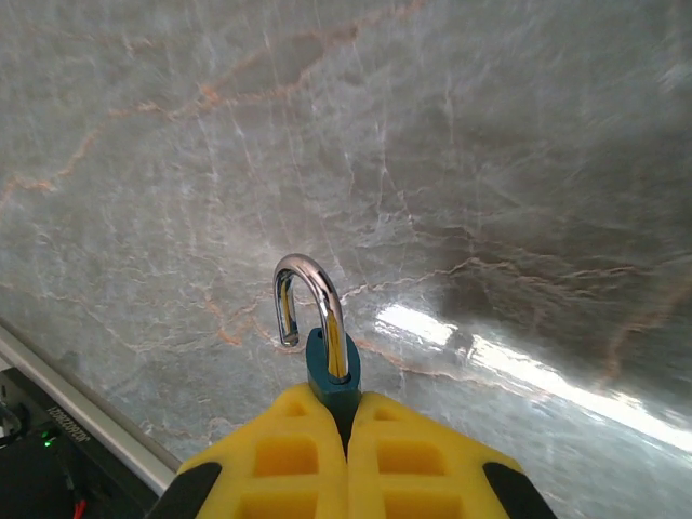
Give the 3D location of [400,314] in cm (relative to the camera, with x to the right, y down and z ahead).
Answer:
(1.6, 1.9, 13.7)

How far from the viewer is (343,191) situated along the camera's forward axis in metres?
0.142

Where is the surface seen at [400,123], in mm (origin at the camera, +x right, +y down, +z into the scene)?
(15, -40, 127)

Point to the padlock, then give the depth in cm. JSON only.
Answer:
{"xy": [330, 368], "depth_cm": 8.4}

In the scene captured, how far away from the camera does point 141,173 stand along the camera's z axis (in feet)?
0.660

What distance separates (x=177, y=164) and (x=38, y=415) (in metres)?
0.242

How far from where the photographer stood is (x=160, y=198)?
19.6 centimetres

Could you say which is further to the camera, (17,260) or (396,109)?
(17,260)

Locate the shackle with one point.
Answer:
(313, 284)

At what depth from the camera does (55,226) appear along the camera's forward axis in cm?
25.8

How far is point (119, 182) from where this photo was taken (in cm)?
21.3

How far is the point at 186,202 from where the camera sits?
18.7cm

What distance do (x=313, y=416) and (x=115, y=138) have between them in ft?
0.627

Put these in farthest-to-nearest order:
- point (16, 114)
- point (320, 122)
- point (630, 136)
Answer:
point (16, 114), point (320, 122), point (630, 136)

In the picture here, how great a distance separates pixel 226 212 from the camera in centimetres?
17.4

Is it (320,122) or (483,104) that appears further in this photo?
(320,122)

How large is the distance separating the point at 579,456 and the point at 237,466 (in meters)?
0.097

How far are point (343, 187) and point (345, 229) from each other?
1.4 centimetres

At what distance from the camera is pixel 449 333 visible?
129 mm

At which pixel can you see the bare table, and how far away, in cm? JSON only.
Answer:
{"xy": [487, 162], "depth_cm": 11.5}
